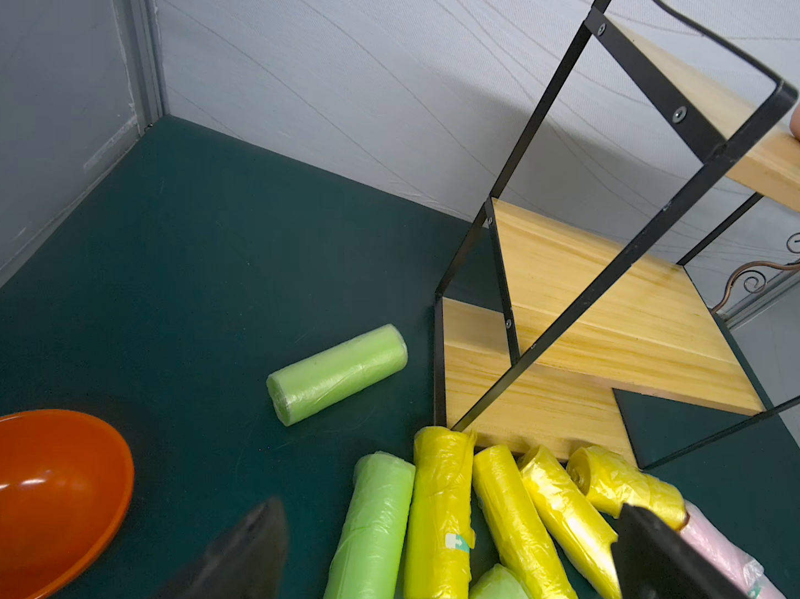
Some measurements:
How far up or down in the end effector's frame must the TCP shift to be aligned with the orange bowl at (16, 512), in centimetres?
down by 12.6
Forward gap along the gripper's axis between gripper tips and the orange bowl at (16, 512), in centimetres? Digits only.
9.9
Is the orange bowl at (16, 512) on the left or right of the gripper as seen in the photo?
left
